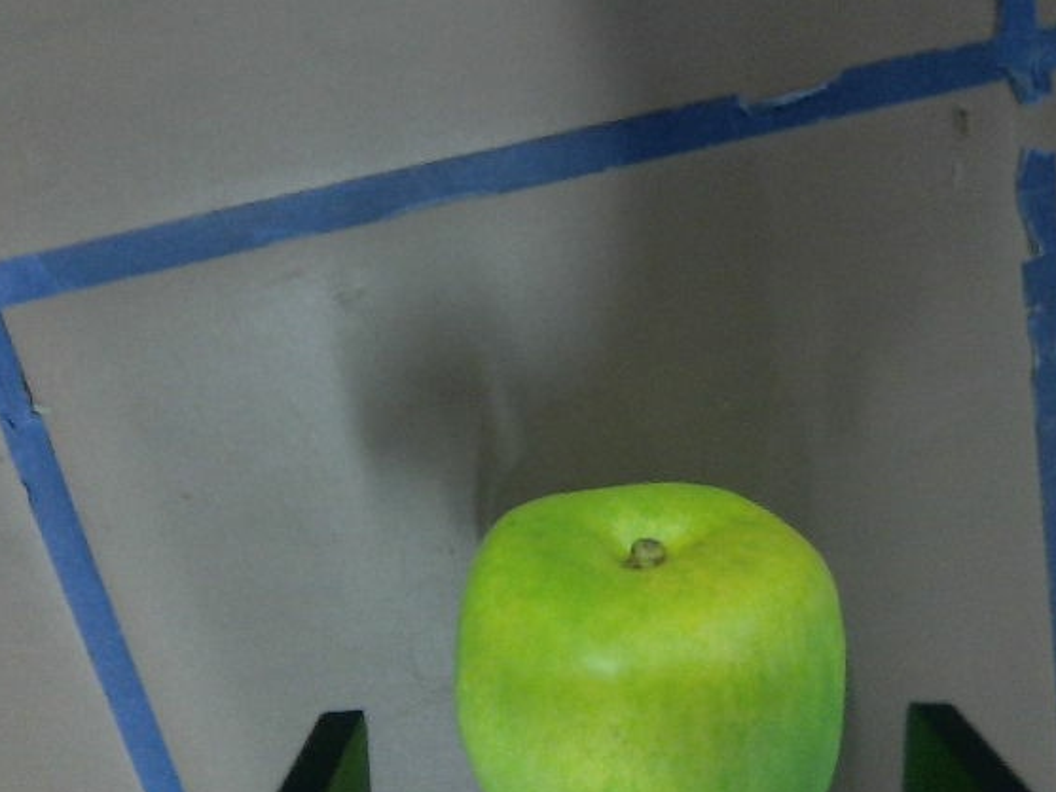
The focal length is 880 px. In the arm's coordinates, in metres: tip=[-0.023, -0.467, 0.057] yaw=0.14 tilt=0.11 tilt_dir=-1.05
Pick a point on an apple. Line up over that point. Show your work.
Apple: pixel (653, 633)
Spot straight below the gripper: (630, 725)
Error right in the picture: about 0.003 m
Error up in the picture: about 0.022 m
Picture right, in the arm's axes = (cos(yaw), sin(yaw)) = (cos(0.14), sin(0.14)) = (0.990, 0.140)
Picture up, in the arm's axes = (-sin(yaw), cos(yaw)) = (-0.140, 0.990)
Move = error right * picture right + error up * picture up = 0.003 * (0.990, 0.140) + 0.022 * (-0.140, 0.990) = (0.000, 0.022) m
Target = tip + move = (-0.023, -0.467) + (0.000, 0.022) = (-0.023, -0.445) m
Length of the move = sqrt(0.000^2 + 0.022^2) = 0.022 m
Lined up to begin with (within 0.02 m)? 0.022 >= 0.02, so no
